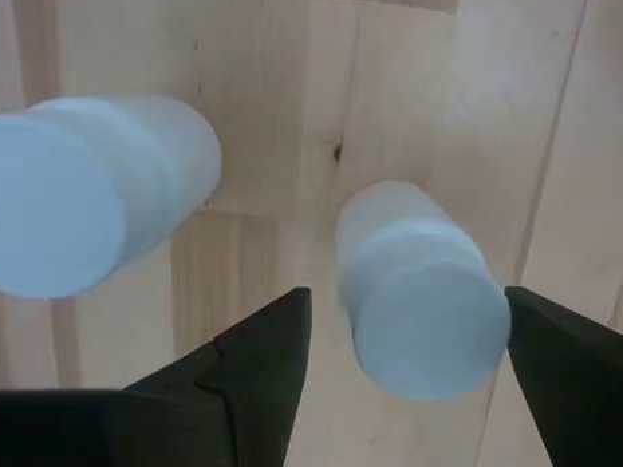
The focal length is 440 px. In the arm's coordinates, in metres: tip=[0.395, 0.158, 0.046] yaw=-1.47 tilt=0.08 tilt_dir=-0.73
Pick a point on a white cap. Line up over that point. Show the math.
White cap: at (31, 208)
Where the gripper would land: (410, 303)
Gap right in the picture ~ -0.073 m
Gap up in the picture ~ 0.031 m
Picture right, in the arm's axes = (cos(yaw), sin(yaw)) = (cos(-1.47), sin(-1.47)) = (0.101, -0.995)
Picture up, in the arm's axes = (-sin(yaw), cos(yaw)) = (0.995, 0.101)
Move = gap right * picture right + gap up * picture up = -0.073 * (0.101, -0.995) + 0.031 * (0.995, 0.101) = (0.023, 0.076) m
Target = tip + move = (0.395, 0.158) + (0.023, 0.076) = (0.418, 0.234) m
Distance to move = sqrt(0.023**2 + 0.076**2) = 0.079 m
Lined up already (within 0.02 m)? 0.079 >= 0.02, so no
